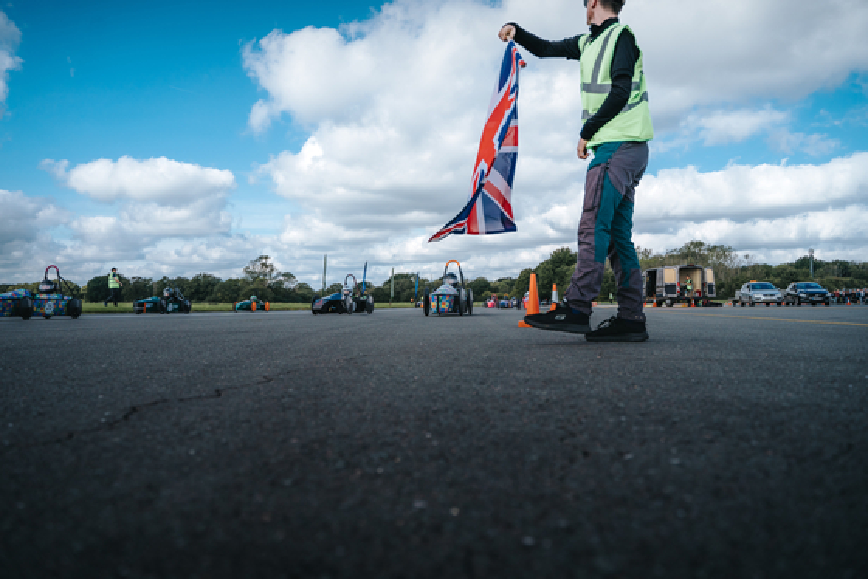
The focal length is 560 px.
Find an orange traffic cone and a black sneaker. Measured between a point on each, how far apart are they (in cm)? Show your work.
Orange traffic cone: pixel (530, 302), depth ≈ 466.6 cm
Black sneaker: pixel (561, 321), depth ≈ 289.2 cm
Difference in the image plane ≈ 15.6 cm
Depth difference = 466.6 − 289.2 = 177.4 cm
Distance = √(difference in the image plane² + depth difference²) = √(15.6² + 177.4²) = 178.1 cm
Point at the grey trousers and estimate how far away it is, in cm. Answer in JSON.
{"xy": [609, 229], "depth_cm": 290.0}
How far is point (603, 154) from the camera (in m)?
2.896
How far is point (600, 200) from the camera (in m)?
2.871
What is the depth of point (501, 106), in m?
4.395
